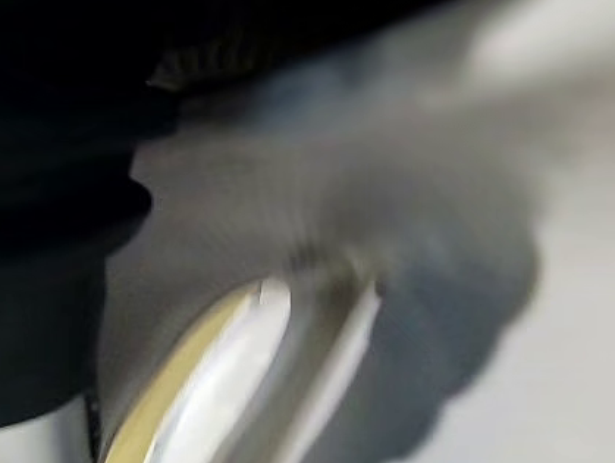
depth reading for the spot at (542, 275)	7.3 cm
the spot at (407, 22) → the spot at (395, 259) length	3.9 cm
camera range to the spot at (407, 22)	7.8 cm
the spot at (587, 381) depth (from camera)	7.2 cm
